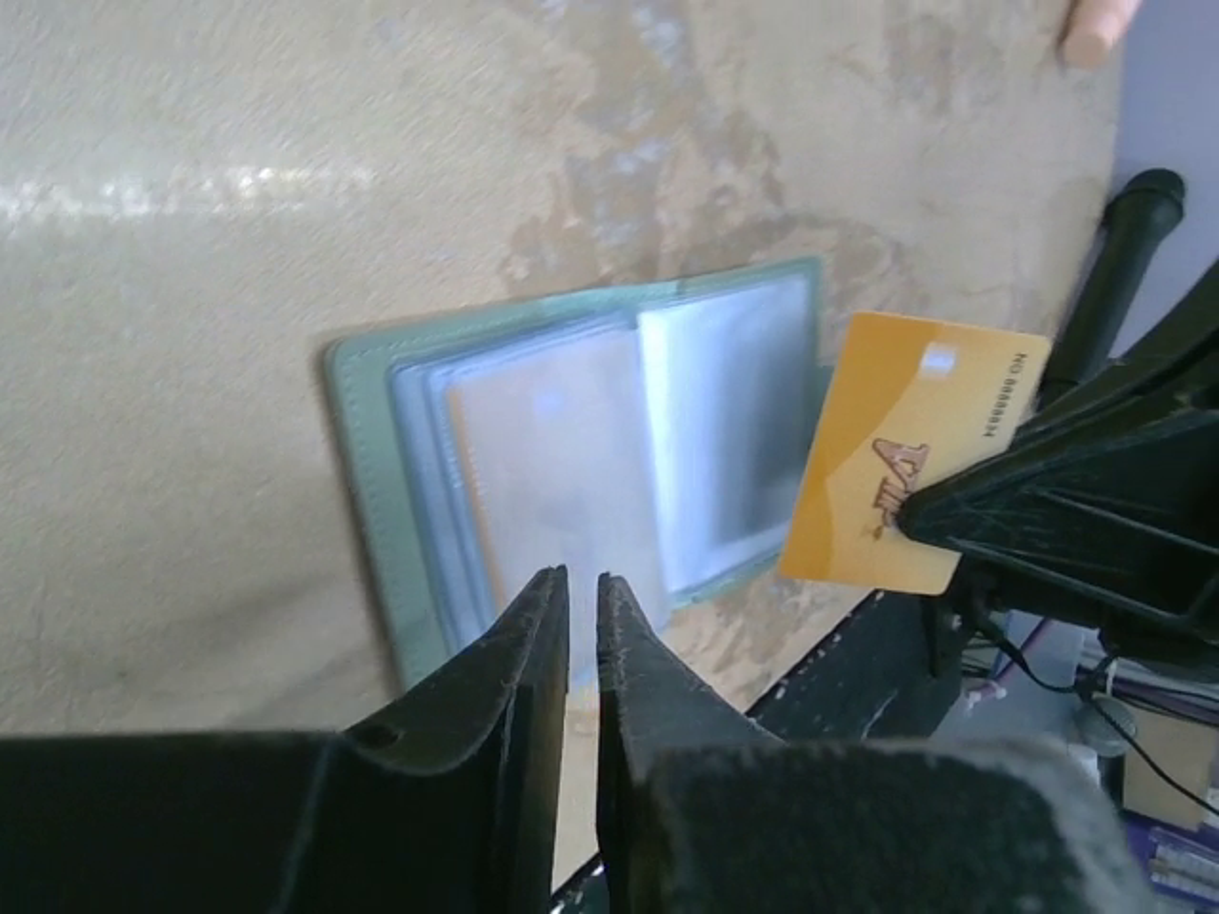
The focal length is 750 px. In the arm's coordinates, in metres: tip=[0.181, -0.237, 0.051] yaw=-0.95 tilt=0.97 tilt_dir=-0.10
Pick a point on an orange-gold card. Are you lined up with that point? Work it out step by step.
Orange-gold card: pixel (911, 448)
Going straight down, the gripper lands at: (479, 548)
Gap right in the image ≈ 0.110 m
Gap up in the image ≈ 0.018 m
Image right, in the arm's axes = (cos(yaw), sin(yaw)) = (cos(-0.95), sin(-0.95)) = (0.582, -0.813)
Image up, in the arm's axes = (-sin(yaw), cos(yaw)) = (0.813, 0.582)
Move = gap right × image right + gap up × image up = 0.110 × (0.582, -0.813) + 0.018 × (0.813, 0.582) = (0.079, -0.079) m
New position = tip + move = (0.181, -0.237) + (0.079, -0.079) = (0.260, -0.316) m
Length of the move = √(0.079² + (-0.079)²) = 0.112 m
Lined up (within 0.02 m)? 0.112 ≥ 0.02, so no
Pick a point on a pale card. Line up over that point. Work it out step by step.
Pale card: pixel (543, 465)
Going straight down, the gripper lands at: (479, 548)
Gap right in the image ≈ 0.019 m
Gap up in the image ≈ 0.017 m
Image right, in the arm's axes = (cos(yaw), sin(yaw)) = (cos(-0.95), sin(-0.95)) = (0.582, -0.813)
Image up, in the arm's axes = (-sin(yaw), cos(yaw)) = (0.813, 0.582)
Move = gap right × image right + gap up × image up = 0.019 × (0.582, -0.813) + 0.017 × (0.813, 0.582) = (0.025, -0.006) m
New position = tip + move = (0.181, -0.237) + (0.025, -0.006) = (0.206, -0.243) m
Length of the move = √(0.025² + (-0.006)²) = 0.026 m
Lined up before moving (within 0.02 m)? 0.026 ≥ 0.02, so no
